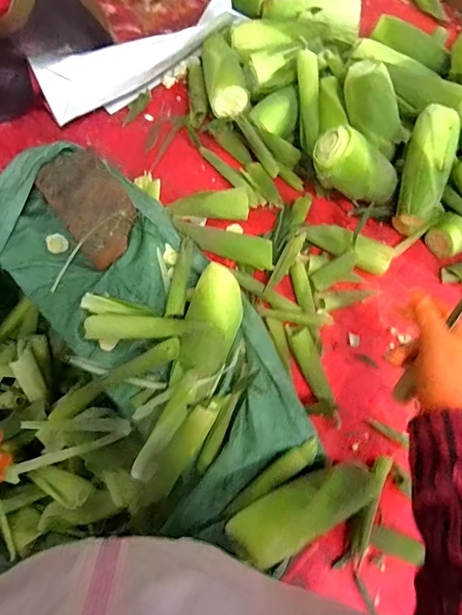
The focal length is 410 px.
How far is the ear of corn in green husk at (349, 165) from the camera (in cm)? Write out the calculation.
Endpoints: (319, 136), (387, 202)
Actual span ≈ 14.6 cm
Span in pixels = √((387 − 319)² + (202 − 136)²) = 95 px
Distance from the camera = focal length × actual span / span in pixels = 410 × 14.6 / 95 = 63.0 cm
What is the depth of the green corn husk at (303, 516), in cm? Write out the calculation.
Endpoints: (244, 558), (376, 471)
Actual span ≈ 20.4 cm
Span in pixels = √((376 − 244)² + (558 − 471)²) = 158 px
Distance from the camera = focal length × actual span / span in pixels = 410 × 20.4 / 158 = 52.9 cm
